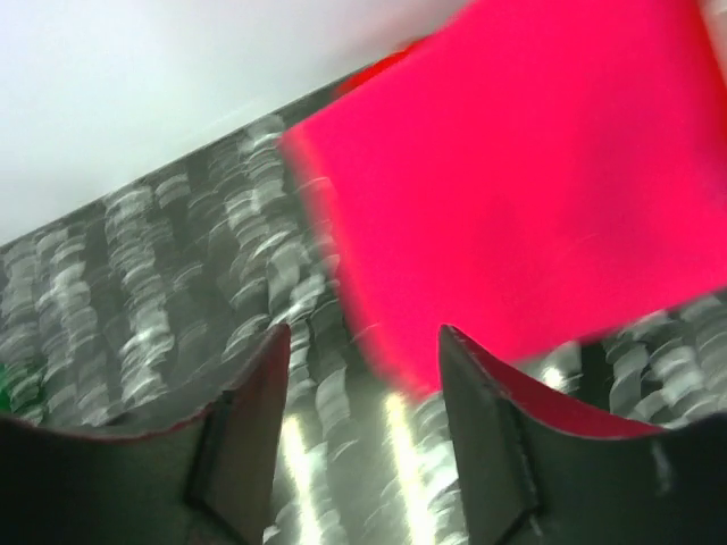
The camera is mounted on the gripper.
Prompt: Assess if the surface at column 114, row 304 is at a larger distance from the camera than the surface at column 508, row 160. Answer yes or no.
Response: Yes

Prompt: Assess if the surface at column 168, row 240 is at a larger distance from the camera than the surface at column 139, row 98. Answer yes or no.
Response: Yes

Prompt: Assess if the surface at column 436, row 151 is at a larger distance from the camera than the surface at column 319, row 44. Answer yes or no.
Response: No

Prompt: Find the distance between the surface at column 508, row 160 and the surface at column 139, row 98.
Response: Around 321 millimeters

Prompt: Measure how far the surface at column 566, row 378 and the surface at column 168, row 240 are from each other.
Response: Around 435 millimeters

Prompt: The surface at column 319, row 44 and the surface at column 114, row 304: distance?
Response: Around 402 millimeters

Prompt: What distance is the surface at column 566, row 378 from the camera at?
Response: Around 323 millimeters

